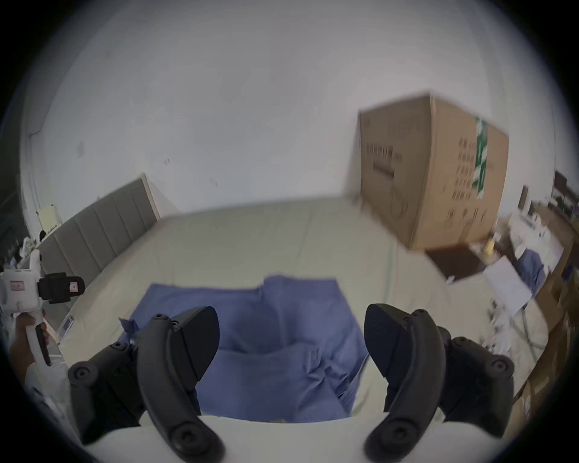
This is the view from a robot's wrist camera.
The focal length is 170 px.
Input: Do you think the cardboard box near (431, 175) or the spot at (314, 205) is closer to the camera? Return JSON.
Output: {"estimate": "cardboard box near (431, 175)"}
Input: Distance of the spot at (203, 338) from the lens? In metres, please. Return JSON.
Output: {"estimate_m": 0.080}
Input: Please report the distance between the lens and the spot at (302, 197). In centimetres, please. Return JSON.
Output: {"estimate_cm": 105.1}
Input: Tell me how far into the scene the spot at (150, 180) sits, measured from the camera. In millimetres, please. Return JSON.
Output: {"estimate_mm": 990}
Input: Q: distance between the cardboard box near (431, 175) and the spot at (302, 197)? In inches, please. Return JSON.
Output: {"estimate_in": 30.2}
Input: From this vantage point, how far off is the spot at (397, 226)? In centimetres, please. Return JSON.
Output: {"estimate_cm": 57.3}
